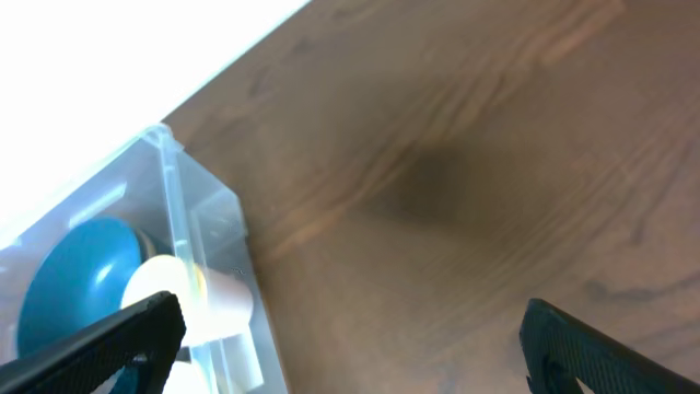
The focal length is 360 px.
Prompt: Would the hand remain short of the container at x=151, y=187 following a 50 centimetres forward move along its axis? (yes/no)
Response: no

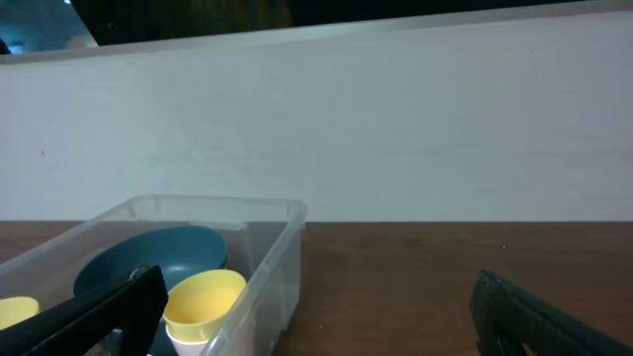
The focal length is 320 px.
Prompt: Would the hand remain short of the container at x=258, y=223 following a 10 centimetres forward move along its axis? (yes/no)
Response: yes

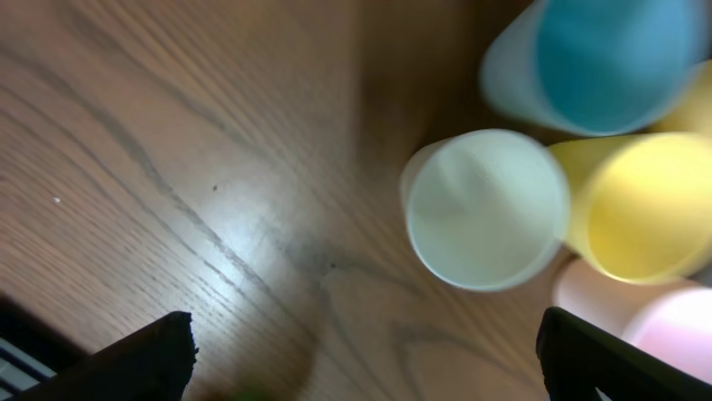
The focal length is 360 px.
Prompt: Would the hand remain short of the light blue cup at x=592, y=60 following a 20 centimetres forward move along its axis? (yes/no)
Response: no

